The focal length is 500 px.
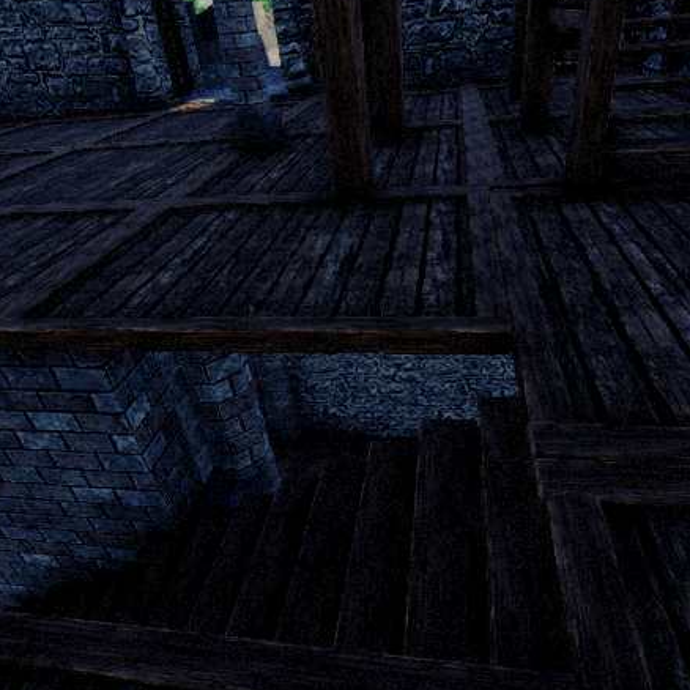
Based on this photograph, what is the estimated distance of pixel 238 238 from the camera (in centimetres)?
390

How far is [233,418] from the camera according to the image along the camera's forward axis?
4.09m

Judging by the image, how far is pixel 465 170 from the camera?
479 centimetres

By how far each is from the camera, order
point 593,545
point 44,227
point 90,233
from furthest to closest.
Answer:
1. point 44,227
2. point 90,233
3. point 593,545

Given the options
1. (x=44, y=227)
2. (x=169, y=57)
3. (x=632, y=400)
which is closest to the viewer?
(x=632, y=400)

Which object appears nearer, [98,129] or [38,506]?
[38,506]

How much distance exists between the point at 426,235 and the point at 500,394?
455 inches

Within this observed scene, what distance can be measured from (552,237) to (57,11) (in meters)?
12.2

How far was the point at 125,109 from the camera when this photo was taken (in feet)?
37.8

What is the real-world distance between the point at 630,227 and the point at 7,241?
495cm

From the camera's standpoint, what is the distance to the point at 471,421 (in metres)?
3.02

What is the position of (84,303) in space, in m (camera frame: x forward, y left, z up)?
(3.24, 1.64, 0.27)

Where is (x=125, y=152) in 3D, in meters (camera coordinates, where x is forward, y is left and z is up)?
(7.30, 3.15, 2.79)

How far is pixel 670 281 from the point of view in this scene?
105 inches

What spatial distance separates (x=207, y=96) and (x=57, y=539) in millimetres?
10449

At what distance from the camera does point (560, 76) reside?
30.7 feet

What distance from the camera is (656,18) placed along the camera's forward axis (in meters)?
4.24

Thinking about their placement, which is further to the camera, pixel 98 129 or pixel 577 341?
pixel 98 129

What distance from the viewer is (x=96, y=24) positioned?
419 inches

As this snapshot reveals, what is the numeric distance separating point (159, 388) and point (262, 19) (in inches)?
753

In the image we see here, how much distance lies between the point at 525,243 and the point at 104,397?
9.56 feet

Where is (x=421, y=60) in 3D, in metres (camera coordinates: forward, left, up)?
(9.90, -1.55, 5.74)

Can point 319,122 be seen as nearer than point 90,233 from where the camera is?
No
